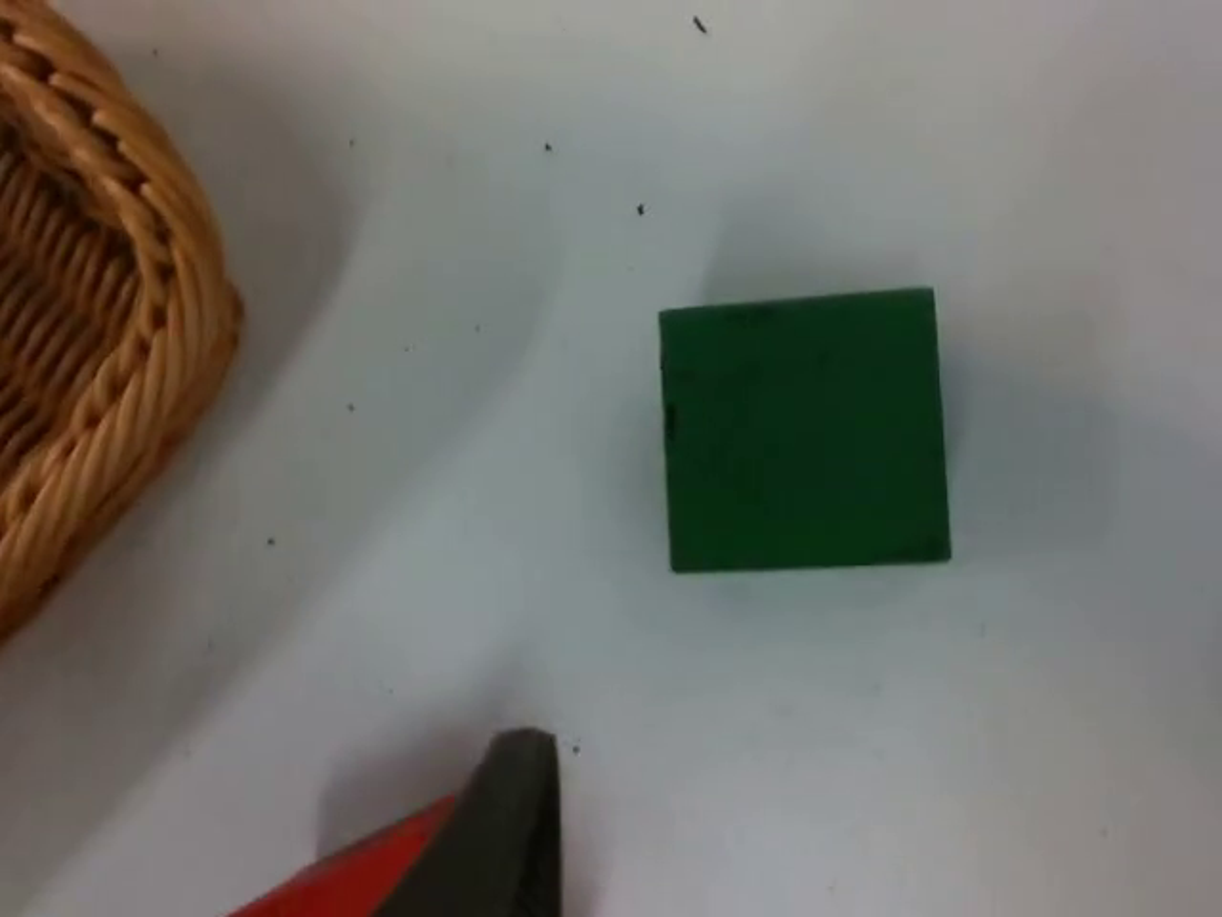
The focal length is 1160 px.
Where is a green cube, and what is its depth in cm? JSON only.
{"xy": [804, 402], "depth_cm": 21.0}
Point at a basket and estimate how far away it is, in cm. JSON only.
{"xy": [79, 256], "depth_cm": 28.2}
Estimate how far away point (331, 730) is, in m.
0.276
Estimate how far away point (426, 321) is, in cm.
27.8
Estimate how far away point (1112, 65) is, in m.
0.251
